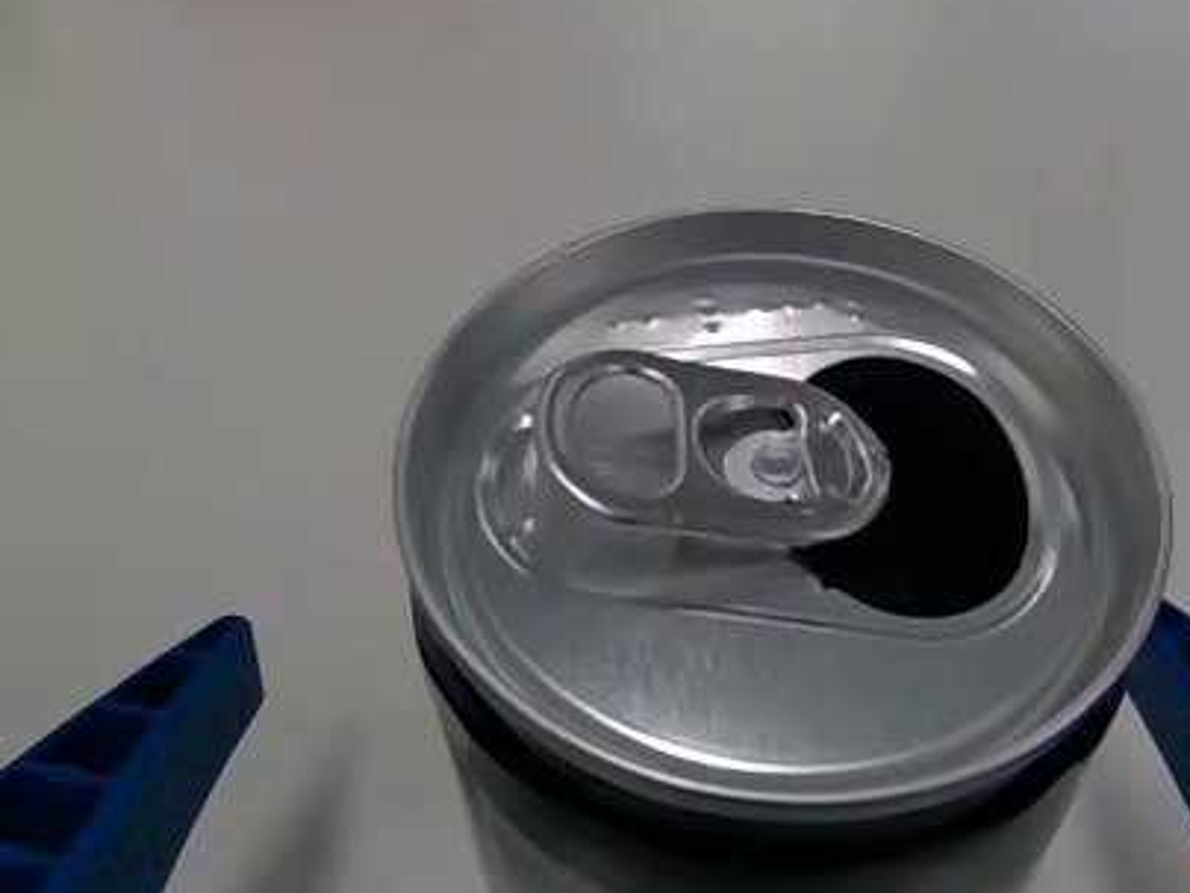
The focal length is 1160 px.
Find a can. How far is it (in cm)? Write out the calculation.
Position in the image: (749, 646)
Edge pixels: (464, 780), (1158, 590)
Span in pixels = sqrt((1158 - 464)^2 + (780 - 590)^2) = 720 px
True span: about 4.6 cm
Depth = focal length * true span / span in pixels = 1160 * 4.6 / 720 = 7.4 cm
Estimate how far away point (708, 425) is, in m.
0.082
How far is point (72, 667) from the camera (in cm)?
17.6
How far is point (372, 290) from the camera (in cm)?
24.3
